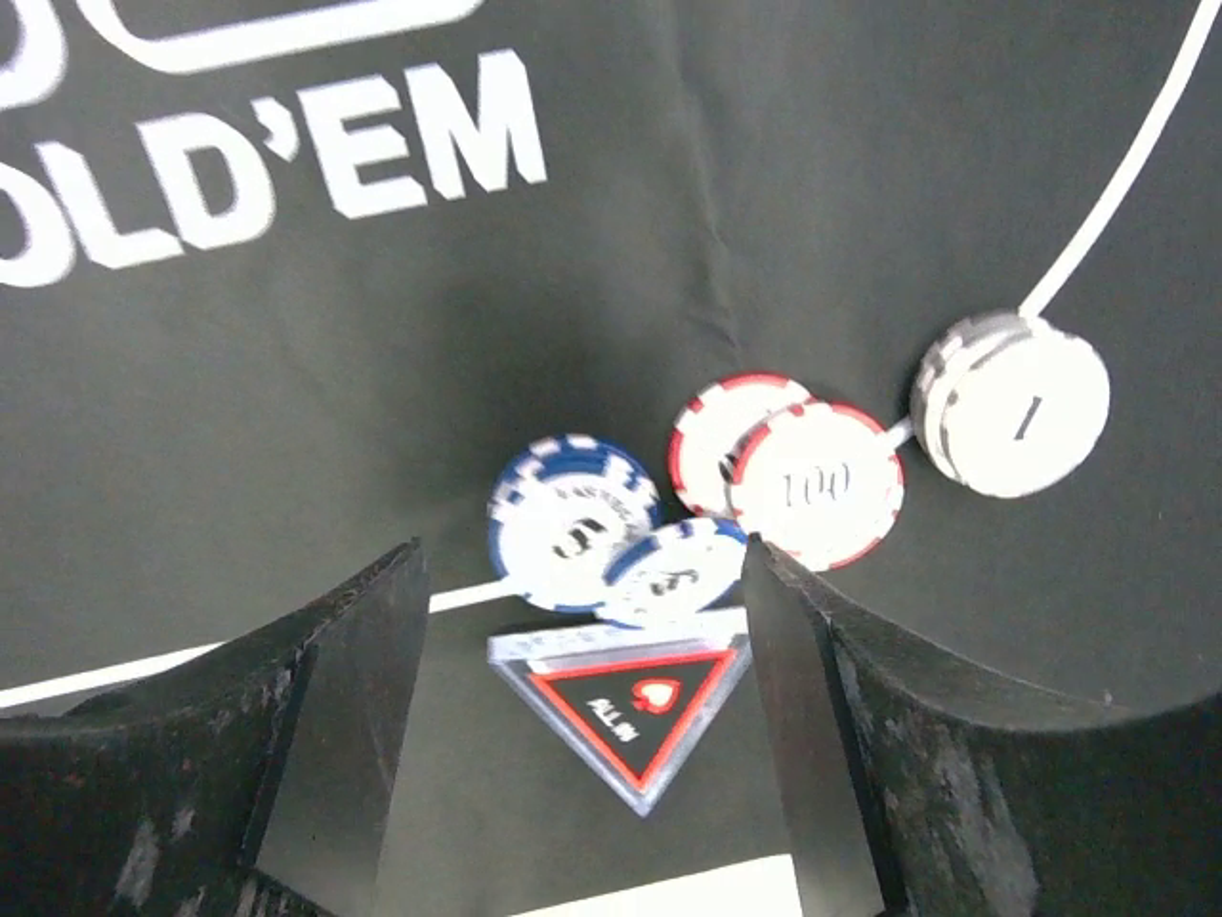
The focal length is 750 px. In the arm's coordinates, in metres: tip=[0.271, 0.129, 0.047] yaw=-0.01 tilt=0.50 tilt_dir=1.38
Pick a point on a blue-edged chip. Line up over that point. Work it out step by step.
Blue-edged chip: at (680, 568)
Going straight down, the gripper lands at: (578, 507)
Error right in the picture ~ 0.024 m
Error up in the picture ~ -0.016 m
Picture right, in the arm's axes = (cos(yaw), sin(yaw)) = (cos(-0.01), sin(-0.01)) = (1.000, -0.010)
Picture up, in the arm's axes = (-sin(yaw), cos(yaw)) = (0.010, 1.000)
Move = error right * picture right + error up * picture up = 0.024 * (1.000, -0.010) + (-0.016) * (0.010, 1.000) = (0.024, -0.016) m
Target = tip + move = (0.271, 0.129) + (0.024, -0.016) = (0.295, 0.113) m
Length of the move = sqrt(0.024**2 + (-0.016)**2) = 0.029 m
Lined up before the move (within 0.02 m)? 0.029 >= 0.02, so no
